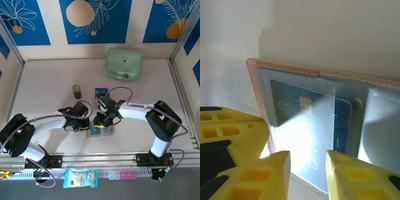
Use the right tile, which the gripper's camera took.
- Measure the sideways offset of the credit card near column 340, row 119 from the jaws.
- 16 millimeters right
